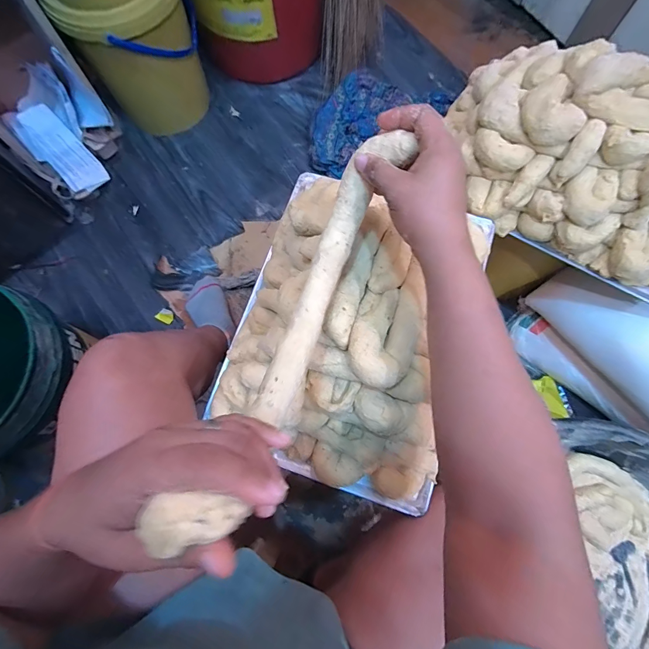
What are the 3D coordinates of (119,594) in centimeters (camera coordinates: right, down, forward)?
(-19.7, 26.1, 32.6)

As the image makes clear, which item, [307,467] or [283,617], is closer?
[283,617]

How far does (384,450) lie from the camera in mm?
417

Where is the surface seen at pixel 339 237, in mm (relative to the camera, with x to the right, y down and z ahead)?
(14, -84, 339)

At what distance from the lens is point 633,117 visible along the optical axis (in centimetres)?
46.9

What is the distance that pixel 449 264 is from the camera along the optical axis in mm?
268

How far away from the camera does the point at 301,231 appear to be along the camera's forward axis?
17.67 inches

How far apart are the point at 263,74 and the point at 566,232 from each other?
0.92 metres

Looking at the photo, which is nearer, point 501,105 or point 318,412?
point 318,412

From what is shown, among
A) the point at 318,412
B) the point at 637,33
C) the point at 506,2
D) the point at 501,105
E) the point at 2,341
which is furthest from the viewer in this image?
the point at 506,2

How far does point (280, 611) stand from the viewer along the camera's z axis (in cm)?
35.1

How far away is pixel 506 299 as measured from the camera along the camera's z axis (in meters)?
0.86

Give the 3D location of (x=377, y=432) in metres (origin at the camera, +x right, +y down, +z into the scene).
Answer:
(0.060, 0.123, 0.386)

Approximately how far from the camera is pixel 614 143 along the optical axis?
1.548 feet

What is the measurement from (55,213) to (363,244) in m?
0.90

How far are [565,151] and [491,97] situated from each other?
13.1 cm

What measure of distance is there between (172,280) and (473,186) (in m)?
0.70

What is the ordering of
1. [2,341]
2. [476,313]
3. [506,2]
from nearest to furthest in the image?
[476,313]
[2,341]
[506,2]

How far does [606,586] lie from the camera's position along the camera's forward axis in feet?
2.08

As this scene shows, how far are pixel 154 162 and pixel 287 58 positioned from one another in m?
0.47

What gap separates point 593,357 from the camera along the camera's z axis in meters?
0.70

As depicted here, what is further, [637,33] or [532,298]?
[637,33]

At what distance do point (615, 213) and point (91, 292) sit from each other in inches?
44.13
